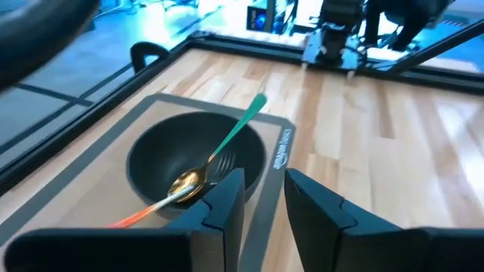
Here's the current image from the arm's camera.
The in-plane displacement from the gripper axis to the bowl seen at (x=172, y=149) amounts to 10.4 centimetres to the left and 6.8 centimetres down.
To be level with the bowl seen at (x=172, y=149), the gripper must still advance 19.8 centimetres.
